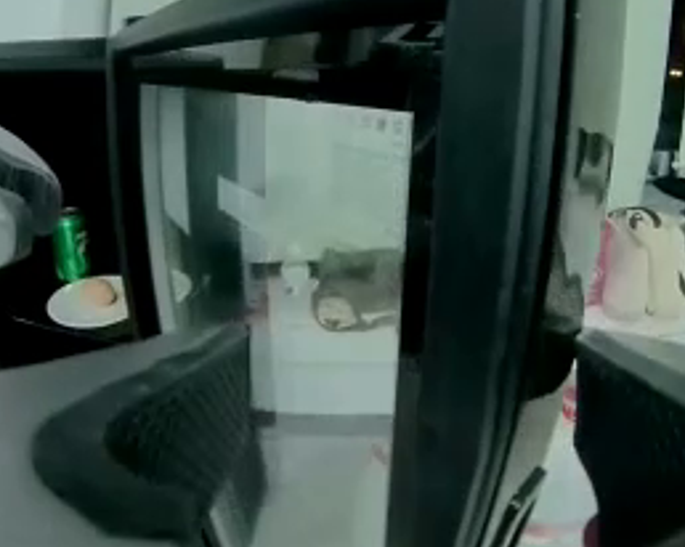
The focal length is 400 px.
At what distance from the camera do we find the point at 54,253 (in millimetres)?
638

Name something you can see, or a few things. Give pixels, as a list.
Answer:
- plate [91,301]

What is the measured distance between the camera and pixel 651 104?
1.005 meters

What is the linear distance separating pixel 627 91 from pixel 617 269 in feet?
1.884

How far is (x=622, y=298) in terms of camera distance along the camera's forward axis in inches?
40.69

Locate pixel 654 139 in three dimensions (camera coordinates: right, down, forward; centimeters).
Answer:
(106.4, -38.7, 107.2)

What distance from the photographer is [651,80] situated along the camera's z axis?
37.80 inches

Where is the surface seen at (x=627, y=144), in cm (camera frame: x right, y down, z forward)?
(94.6, -36.9, 108.3)

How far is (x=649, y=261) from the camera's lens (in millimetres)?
955

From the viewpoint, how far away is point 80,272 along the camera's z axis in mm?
655

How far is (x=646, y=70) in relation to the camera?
37.14 inches

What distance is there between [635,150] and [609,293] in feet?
1.660

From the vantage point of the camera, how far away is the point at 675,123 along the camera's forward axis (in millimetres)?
990
